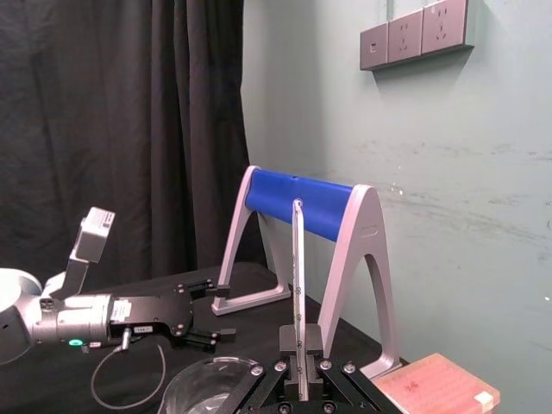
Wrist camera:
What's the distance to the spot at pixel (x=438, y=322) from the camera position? 752 mm.
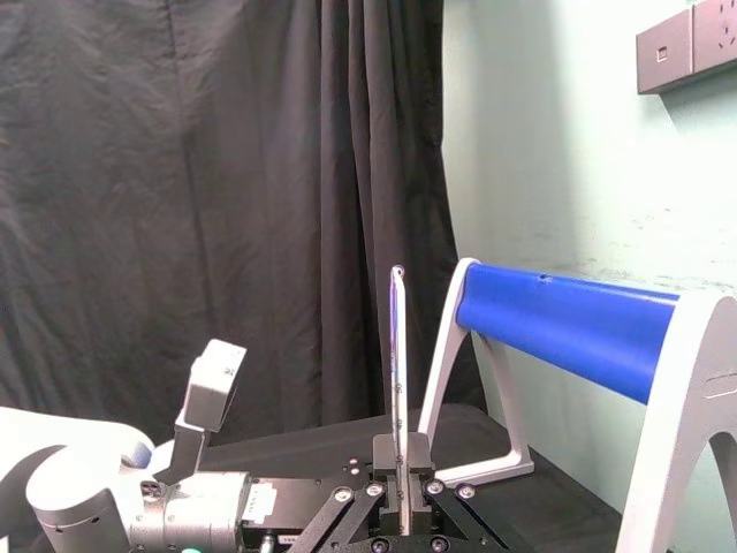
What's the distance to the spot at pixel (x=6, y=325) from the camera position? 1268 mm.
